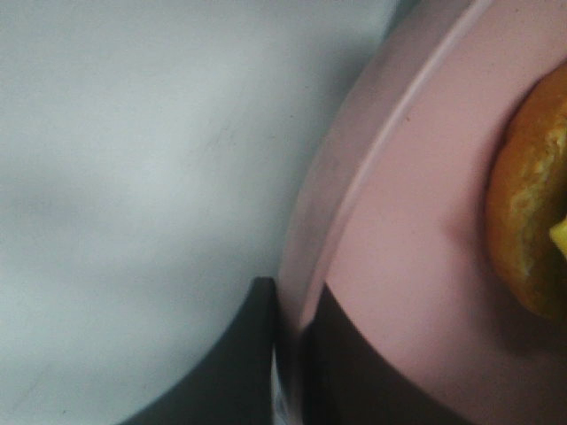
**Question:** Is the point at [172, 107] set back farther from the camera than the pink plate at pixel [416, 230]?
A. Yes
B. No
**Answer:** A

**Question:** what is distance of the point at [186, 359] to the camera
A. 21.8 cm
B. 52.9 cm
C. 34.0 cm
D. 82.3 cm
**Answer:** A

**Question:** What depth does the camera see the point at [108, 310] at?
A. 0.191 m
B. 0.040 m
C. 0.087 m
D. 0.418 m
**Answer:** A

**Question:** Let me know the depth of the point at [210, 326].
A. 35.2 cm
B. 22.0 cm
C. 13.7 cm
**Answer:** B

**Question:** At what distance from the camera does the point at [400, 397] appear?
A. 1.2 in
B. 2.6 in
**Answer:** B

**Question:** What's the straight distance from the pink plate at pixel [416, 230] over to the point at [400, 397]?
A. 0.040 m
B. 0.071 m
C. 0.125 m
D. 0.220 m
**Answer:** B

